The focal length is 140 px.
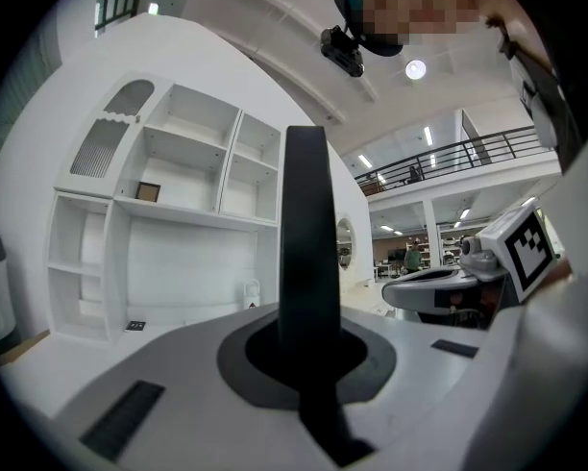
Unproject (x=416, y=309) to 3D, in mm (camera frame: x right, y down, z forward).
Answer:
(123, 76, 110)

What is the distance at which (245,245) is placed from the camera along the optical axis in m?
0.86

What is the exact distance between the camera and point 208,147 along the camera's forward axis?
0.53 m

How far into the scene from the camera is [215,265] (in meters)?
0.73

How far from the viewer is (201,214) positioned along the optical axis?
50.2 centimetres

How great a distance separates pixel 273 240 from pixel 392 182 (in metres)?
4.10

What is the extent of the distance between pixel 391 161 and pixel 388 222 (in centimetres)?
238.8

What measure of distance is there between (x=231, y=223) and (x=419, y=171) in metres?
4.38

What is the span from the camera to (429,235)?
2.54 meters

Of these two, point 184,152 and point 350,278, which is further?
point 350,278

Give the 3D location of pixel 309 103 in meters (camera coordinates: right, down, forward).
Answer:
(0.452, -4.001, 3.433)

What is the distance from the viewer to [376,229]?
17.458 feet

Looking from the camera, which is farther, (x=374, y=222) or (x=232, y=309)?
(x=374, y=222)

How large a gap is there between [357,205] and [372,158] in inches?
164.12

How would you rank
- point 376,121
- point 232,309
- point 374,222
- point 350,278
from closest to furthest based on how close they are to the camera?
point 232,309 < point 350,278 < point 376,121 < point 374,222

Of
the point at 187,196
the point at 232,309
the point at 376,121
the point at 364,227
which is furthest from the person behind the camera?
the point at 376,121

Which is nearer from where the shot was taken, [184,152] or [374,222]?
[184,152]

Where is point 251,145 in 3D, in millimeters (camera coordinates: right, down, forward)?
(-304, -630, 899)

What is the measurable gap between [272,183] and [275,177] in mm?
37

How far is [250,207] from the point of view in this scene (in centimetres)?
88.1

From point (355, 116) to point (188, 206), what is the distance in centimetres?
555.7

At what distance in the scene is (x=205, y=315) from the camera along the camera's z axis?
2.080 ft

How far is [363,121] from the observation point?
11.866 ft
